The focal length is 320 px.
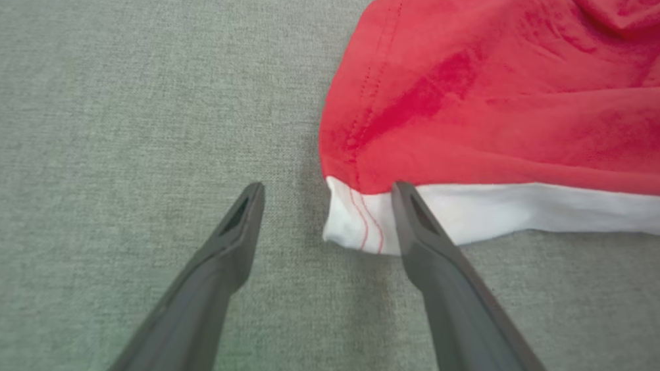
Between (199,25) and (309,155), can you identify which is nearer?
(309,155)

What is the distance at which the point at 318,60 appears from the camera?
0.149 metres

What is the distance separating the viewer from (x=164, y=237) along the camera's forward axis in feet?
0.336

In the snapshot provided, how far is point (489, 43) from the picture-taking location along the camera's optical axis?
0.151 metres

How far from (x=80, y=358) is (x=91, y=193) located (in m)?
0.049

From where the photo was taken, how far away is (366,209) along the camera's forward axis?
0.099 m

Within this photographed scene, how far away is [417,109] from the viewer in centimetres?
13.0

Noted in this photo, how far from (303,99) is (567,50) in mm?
165

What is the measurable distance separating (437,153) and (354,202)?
4.0cm

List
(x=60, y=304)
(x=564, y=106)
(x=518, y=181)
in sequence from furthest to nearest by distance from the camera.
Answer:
(x=564, y=106)
(x=518, y=181)
(x=60, y=304)

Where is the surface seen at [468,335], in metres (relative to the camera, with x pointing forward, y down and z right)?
(0.064, 0.029, 0.026)

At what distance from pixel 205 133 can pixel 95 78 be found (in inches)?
2.15

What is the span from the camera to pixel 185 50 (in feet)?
0.455

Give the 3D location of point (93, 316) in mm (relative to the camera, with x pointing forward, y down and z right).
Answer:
(90, 37, -67)

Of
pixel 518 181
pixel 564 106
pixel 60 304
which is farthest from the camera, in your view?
pixel 564 106

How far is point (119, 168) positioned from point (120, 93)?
36 mm

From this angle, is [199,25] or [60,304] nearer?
[60,304]

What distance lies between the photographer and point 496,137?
135 mm

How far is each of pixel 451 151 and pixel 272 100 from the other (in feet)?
0.242

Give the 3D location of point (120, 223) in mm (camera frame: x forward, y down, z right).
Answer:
(101, 12, -67)

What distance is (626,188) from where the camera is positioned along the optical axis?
0.115 metres

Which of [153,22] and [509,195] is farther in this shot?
[153,22]

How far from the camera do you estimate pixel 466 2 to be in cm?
15.3
